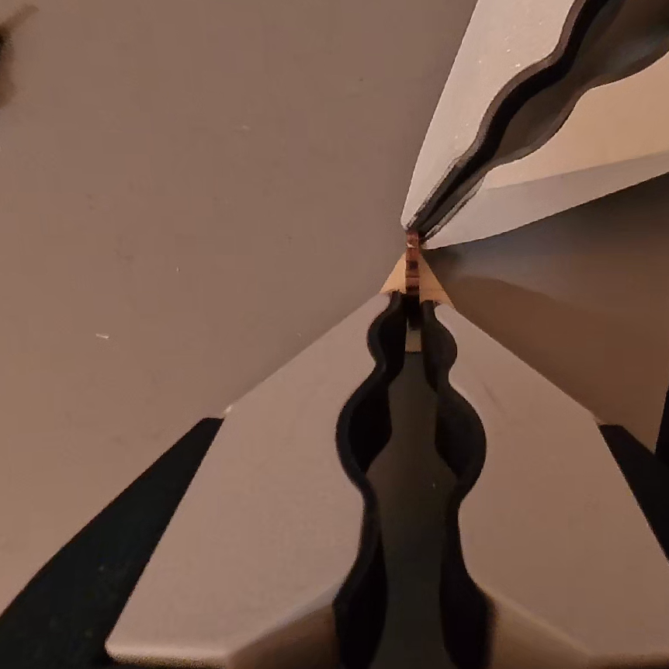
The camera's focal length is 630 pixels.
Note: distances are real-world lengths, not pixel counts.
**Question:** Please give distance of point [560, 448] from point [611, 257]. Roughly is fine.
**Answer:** The distance is about 4 inches.

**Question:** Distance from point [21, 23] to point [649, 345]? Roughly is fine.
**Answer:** Estimated: 7 inches.

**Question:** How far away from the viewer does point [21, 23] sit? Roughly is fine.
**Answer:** 7 inches, roughly.

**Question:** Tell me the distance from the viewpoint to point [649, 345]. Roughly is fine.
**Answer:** About 6 inches from the camera.

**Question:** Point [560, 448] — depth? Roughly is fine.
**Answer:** About 3 inches from the camera.

